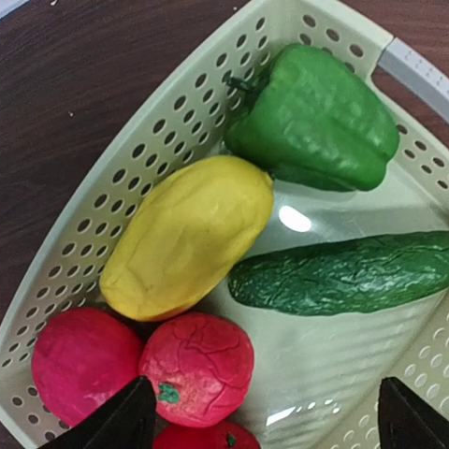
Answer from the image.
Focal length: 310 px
Relative to the dark green cucumber, does the gripper go away from or toward it when sliding slightly left in the camera's view?

away from

Sweeping the gripper from the image's right edge toward its left edge, which object does it meet first, the dark green cucumber or the grey handle?

the grey handle

If this photo were mirrored horizontally, on which side of the gripper would the grey handle appear, left or right?

left

If the camera pans right, will the green pepper at (316, 117) drift toward the middle of the frame?

yes

